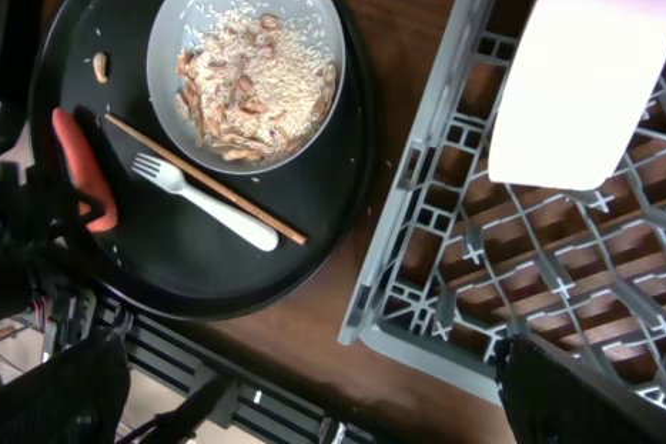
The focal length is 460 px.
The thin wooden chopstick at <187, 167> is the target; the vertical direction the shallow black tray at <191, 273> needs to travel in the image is up.
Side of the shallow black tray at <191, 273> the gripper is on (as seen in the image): right
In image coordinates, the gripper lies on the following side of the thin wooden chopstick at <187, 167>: right.
